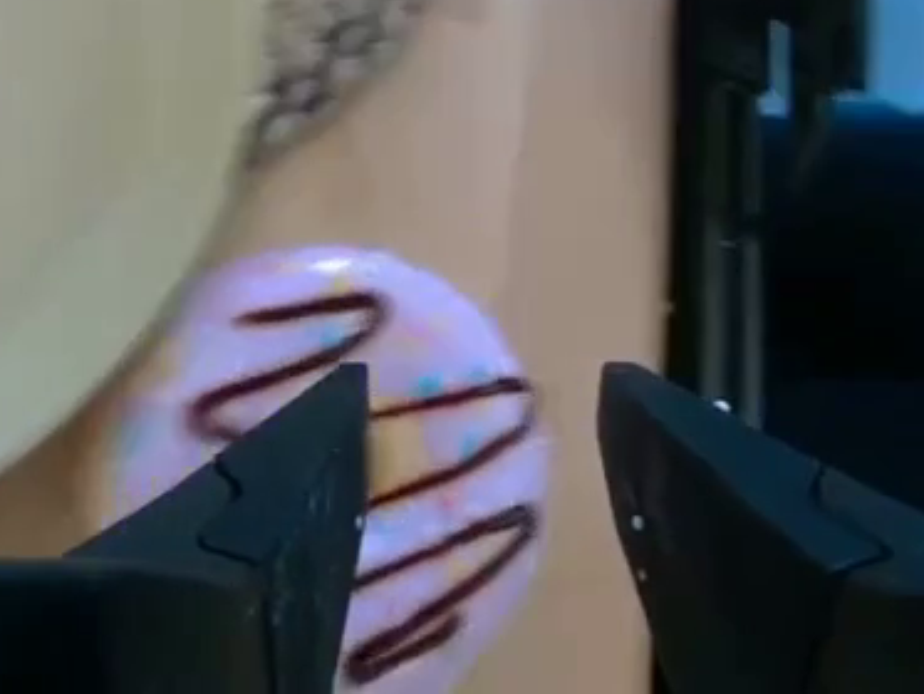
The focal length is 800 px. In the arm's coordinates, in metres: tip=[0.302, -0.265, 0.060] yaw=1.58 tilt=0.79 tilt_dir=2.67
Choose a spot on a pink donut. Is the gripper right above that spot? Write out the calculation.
Pink donut: at (298, 311)
Going straight down, the gripper lands at: (355, 427)
Offset right in the picture ~ -0.012 m
Offset up in the picture ~ 0.019 m
Picture right, in the arm's axes = (cos(yaw), sin(yaw)) = (cos(1.58), sin(1.58)) = (-0.009, 1.000)
Picture up, in the arm's axes = (-sin(yaw), cos(yaw)) = (-1.000, -0.009)
Move = offset right * picture right + offset up * picture up = -0.012 * (-0.009, 1.000) + 0.019 * (-1.000, -0.009) = (-0.019, -0.012) m
New position = tip + move = (0.302, -0.265) + (-0.019, -0.012) = (0.283, -0.277) m
Distance to move = sqrt((-0.019)**2 + (-0.012)**2) = 0.022 m
Lined up (within 0.02 m)? 0.022 >= 0.02, so no
